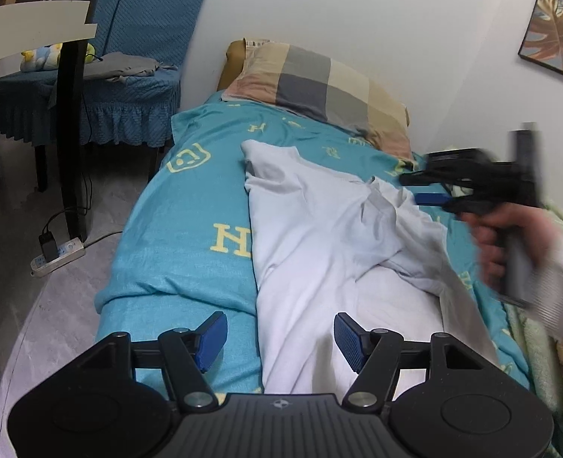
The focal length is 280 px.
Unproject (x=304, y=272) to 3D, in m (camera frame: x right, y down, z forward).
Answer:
(0.021, 0.039, 0.249)

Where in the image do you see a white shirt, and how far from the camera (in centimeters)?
(316, 252), 28.0 centimeters

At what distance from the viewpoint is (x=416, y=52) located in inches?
41.23

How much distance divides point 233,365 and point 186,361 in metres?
0.12

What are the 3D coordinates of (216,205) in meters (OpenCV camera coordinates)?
(-0.081, -0.029, 0.343)

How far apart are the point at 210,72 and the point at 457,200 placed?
1.15 metres

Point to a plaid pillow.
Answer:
(328, 91)

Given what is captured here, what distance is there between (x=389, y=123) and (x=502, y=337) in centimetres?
86.1

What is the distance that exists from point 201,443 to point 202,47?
1304 millimetres

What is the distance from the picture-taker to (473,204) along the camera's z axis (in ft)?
0.78

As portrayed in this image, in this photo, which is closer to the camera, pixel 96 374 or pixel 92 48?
pixel 96 374

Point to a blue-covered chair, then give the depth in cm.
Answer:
[91,87], 60.6 cm

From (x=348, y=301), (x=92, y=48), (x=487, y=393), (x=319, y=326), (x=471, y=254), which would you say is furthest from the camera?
(x=92, y=48)

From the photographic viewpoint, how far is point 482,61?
38.17 inches

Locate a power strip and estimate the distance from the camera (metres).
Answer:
[57, 254], 0.583 metres

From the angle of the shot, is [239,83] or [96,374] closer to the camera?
[96,374]

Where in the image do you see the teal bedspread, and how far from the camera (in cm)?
[189,214], 31.9 cm

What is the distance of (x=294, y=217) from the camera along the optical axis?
32.2 cm

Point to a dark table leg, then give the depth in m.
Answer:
(71, 139), 0.501 m

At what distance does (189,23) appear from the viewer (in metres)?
0.88

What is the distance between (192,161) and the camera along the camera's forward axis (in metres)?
0.42

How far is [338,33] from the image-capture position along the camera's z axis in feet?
3.27

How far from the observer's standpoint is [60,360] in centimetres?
42.2
